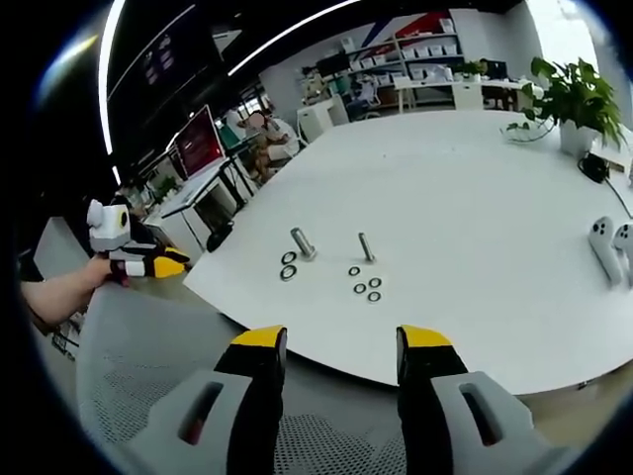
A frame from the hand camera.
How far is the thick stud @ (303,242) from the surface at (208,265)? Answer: 35.6 centimeters
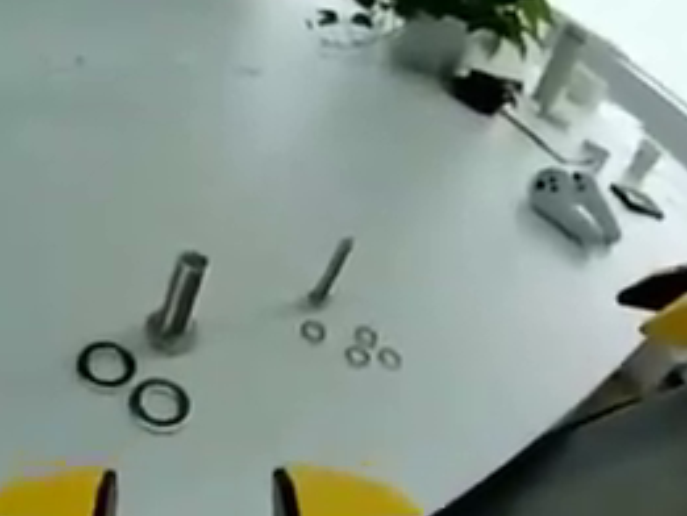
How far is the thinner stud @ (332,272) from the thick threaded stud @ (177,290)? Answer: 13.2 centimeters
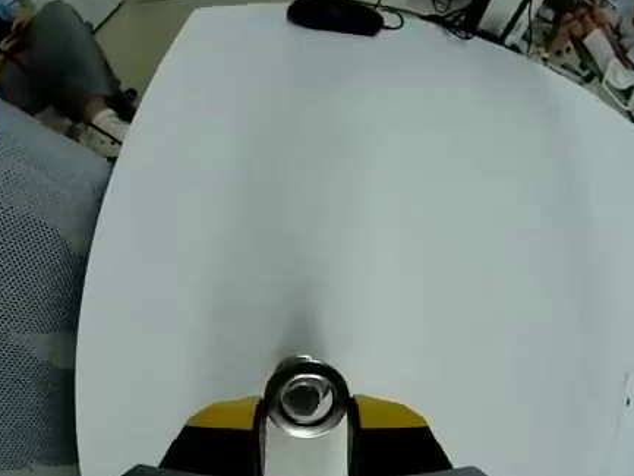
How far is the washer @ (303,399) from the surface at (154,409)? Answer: 14.1 centimeters
